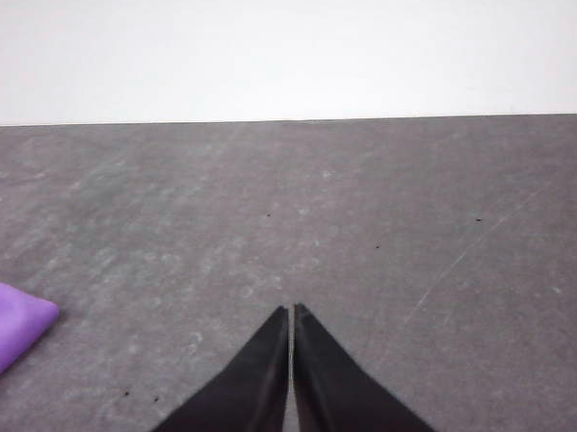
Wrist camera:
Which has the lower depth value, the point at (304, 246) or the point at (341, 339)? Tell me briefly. The point at (341, 339) is in front.
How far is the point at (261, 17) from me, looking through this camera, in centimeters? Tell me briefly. Somewhere near 66.8 cm.
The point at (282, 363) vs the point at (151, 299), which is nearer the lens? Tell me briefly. Going with the point at (282, 363).
